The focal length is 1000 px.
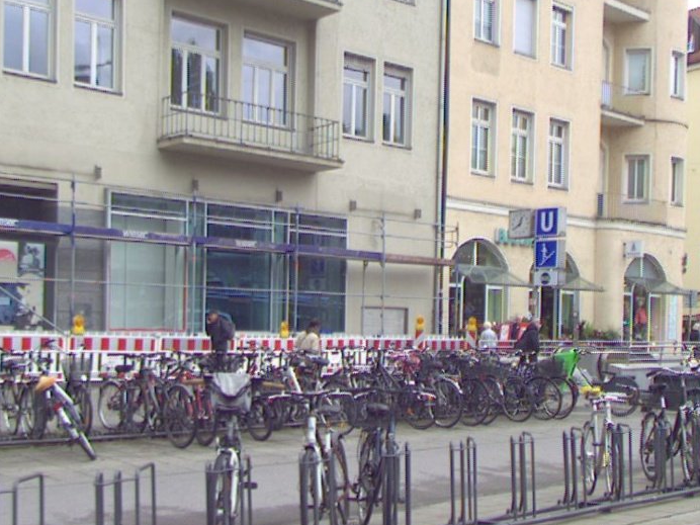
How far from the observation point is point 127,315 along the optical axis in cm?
2328

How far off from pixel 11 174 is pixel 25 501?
14083mm

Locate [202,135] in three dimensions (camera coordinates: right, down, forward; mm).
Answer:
(-3581, -2954, 24412)

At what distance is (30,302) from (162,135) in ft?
16.2

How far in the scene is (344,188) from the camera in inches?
1073

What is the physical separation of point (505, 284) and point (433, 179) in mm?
4600

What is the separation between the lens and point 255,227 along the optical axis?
84.6 ft

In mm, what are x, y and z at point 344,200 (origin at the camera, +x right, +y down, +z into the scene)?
(-197, -1565, 27223)

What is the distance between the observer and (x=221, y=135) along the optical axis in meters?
24.8

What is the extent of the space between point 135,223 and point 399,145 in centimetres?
857

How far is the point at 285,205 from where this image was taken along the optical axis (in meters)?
25.6

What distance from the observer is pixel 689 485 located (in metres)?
9.30

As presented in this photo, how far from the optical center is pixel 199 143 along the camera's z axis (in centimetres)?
2295

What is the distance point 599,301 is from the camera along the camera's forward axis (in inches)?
1396

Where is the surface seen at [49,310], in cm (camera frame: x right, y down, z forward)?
(-647, 98, 2119)

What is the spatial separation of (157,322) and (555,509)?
16.8 meters

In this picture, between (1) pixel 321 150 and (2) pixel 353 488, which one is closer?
(2) pixel 353 488

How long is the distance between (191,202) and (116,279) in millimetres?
2478

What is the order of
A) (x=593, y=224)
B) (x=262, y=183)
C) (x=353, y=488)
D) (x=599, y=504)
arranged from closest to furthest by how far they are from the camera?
(x=353, y=488) < (x=599, y=504) < (x=262, y=183) < (x=593, y=224)

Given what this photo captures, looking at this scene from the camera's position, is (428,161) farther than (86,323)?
Yes

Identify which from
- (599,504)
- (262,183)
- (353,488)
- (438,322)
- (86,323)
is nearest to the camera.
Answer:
(353,488)

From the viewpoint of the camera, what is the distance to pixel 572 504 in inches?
330

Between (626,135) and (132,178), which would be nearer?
(132,178)
